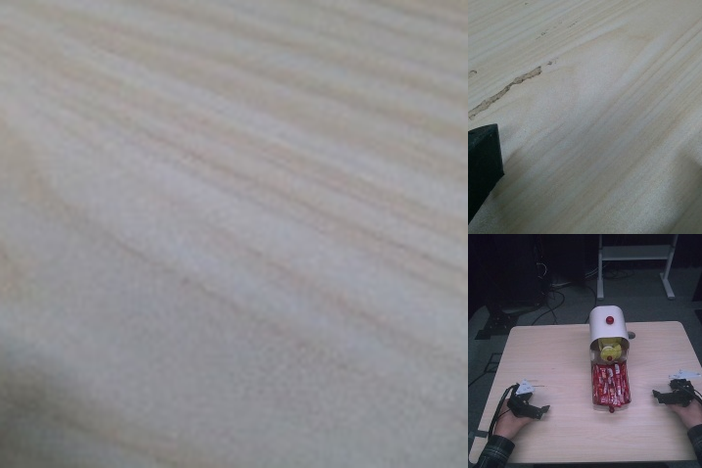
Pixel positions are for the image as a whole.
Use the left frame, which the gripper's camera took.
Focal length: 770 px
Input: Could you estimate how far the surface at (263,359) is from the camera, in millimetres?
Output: 106 mm.
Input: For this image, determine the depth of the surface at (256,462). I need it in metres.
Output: 0.098 m.
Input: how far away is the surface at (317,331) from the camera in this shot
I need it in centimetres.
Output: 10.9 cm.
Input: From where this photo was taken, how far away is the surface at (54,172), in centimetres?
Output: 12.2 cm.
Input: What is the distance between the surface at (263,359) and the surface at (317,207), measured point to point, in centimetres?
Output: 2.7 cm.
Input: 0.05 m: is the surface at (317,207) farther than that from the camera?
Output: Yes.
